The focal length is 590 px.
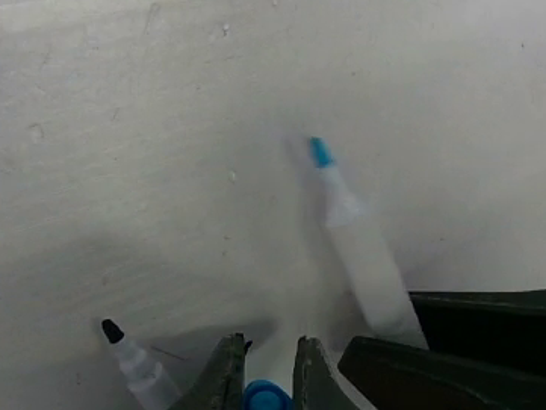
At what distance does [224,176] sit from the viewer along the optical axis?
0.144 m

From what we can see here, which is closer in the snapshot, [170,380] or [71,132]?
[71,132]

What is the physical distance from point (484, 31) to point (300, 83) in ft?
0.227

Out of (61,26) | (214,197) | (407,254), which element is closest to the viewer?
(61,26)

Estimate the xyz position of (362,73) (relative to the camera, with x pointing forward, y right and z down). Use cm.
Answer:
(15.9, 2.4, -3.5)

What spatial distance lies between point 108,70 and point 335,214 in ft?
0.227

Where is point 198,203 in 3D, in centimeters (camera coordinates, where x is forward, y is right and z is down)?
(14.2, -1.7, 0.0)

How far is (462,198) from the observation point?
7.43 inches

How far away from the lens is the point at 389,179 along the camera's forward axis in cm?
17.1

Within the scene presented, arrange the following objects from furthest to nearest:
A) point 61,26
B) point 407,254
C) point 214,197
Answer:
point 407,254 > point 214,197 > point 61,26

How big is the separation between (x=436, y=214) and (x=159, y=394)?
0.325 ft

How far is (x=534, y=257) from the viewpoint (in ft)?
0.708

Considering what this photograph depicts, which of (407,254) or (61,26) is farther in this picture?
(407,254)

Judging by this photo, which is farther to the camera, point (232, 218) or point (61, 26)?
point (232, 218)

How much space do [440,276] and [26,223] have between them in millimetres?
126

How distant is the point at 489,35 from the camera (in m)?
0.181

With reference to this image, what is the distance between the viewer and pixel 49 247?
12.6 centimetres

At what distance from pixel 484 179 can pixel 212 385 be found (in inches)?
4.93

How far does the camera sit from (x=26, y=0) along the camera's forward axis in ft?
0.382

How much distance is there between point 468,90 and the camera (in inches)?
7.13

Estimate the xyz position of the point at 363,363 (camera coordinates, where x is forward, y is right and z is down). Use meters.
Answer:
(0.153, 0.024, 0.042)

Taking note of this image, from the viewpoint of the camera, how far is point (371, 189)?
0.168 metres

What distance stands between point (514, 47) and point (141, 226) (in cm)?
13.2
